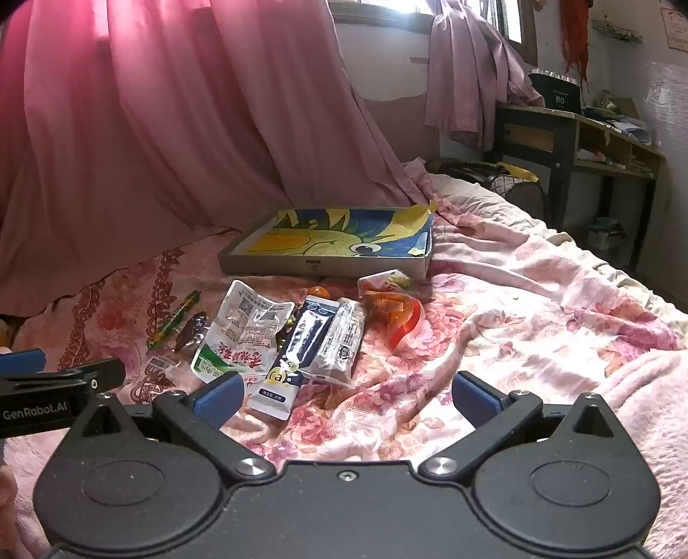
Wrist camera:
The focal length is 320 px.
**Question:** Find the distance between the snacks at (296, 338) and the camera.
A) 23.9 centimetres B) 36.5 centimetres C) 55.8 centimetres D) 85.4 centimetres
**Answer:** B

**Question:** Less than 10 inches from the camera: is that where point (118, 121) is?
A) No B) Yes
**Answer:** A

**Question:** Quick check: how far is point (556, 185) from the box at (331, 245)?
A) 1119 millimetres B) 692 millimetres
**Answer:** B

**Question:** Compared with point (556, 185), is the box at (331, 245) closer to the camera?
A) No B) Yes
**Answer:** B

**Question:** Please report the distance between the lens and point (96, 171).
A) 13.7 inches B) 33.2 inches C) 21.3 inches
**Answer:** C

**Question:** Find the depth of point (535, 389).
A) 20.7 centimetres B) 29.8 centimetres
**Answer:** B

